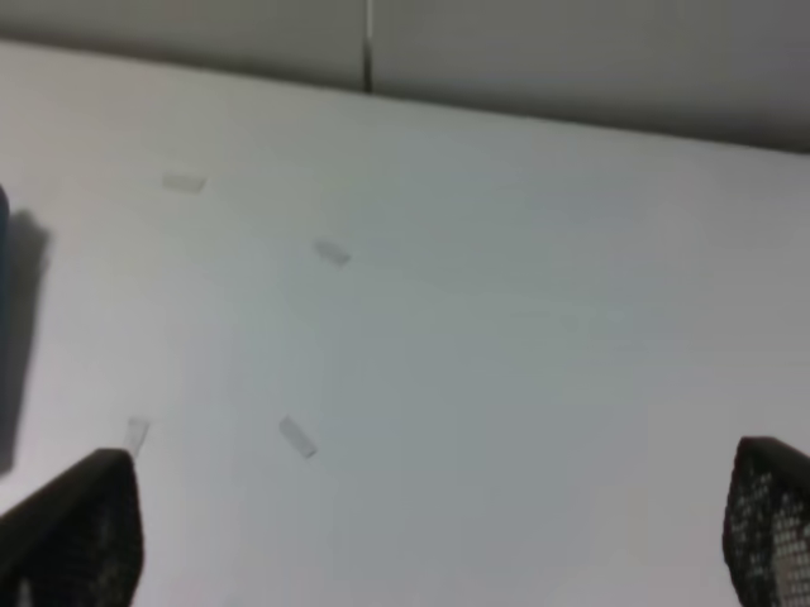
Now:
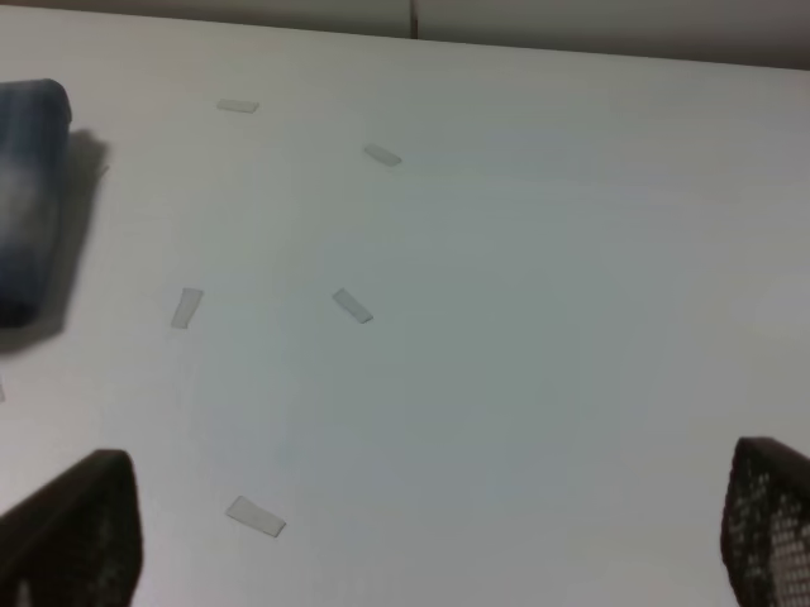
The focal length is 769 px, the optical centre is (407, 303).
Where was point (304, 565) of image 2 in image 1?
out of view
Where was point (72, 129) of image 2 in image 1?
[8, 208]
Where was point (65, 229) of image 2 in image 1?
[7, 342]
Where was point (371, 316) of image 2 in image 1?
[318, 456]
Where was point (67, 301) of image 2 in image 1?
[15, 433]
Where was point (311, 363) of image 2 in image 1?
[259, 512]
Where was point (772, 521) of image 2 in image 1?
on the gripper
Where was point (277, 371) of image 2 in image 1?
[226, 520]
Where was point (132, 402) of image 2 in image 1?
hidden
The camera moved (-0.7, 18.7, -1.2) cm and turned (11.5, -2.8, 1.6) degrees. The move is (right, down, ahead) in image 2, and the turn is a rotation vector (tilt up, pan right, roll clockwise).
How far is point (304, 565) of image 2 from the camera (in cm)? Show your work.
In image 1: out of view, so can't triangulate
Estimated depth ≈ 37.9 cm
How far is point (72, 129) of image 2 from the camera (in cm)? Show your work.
In image 1: (8, 208)
Lens distortion: small
Corrected for the turn = (8, 208) rotated by (-11.5, 2.8, -1.6) degrees = (55, 374)
Disparity in y = 374 − 129 = 245 px
Pixels from centre = 374 − 303 = 71 px
Depth = (focal length × move down − pixels from centre × move ahead) ÷ disparity = (769 × 18.7 − 71 × (-1.2)) ÷ 245 = (14380.3 − (-85.2)) ÷ 245 = 14465.5 ÷ 245 = 59.0 cm
